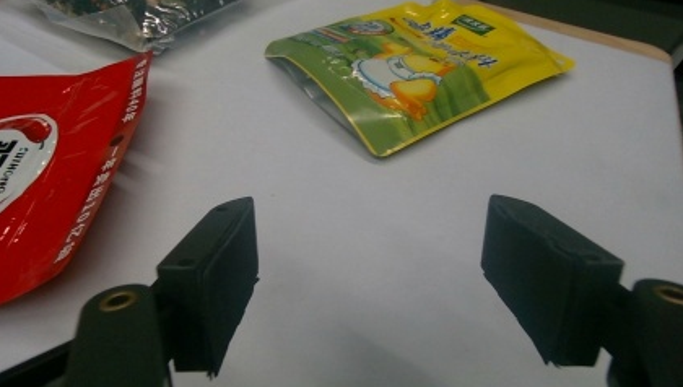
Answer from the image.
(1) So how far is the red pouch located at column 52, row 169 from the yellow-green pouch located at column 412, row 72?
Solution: approximately 20.1 centimetres
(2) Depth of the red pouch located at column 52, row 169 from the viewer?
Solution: approximately 16.7 centimetres
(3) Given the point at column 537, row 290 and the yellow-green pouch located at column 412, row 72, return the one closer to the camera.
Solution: the point at column 537, row 290
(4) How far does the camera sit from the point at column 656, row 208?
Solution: approximately 19.0 centimetres
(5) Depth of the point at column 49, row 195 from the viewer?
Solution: approximately 15.6 centimetres
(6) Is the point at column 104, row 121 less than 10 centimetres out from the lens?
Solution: no
